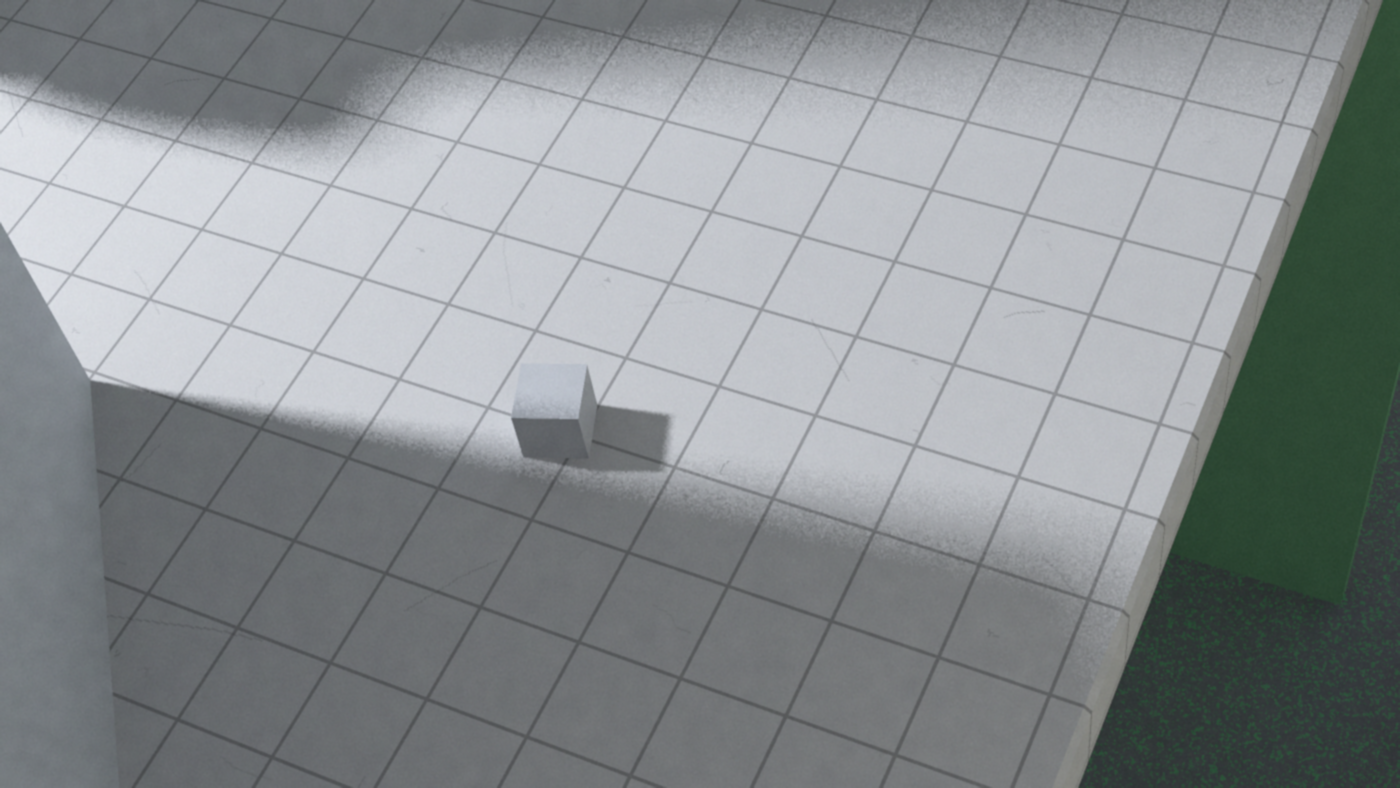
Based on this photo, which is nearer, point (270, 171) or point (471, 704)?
point (471, 704)

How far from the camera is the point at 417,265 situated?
64.1 centimetres

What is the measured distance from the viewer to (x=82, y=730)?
1.724ft

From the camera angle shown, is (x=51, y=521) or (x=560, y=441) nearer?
(x=51, y=521)

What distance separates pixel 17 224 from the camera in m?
0.671

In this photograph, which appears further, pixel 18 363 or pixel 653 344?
pixel 653 344

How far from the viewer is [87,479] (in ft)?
1.952

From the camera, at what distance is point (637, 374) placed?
60.7 centimetres

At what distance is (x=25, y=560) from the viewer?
514mm

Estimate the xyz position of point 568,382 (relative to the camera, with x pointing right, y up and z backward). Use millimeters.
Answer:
(-36, 3, -584)

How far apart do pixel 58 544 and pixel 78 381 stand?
0.080 meters

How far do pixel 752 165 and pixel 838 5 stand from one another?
0.073m

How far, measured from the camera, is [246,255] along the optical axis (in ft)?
2.138

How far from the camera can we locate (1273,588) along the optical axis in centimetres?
162.0

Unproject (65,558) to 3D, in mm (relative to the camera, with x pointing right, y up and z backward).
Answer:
(-164, -43, -551)

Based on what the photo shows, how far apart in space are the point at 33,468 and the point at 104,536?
0.183ft

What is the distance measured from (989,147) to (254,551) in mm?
248
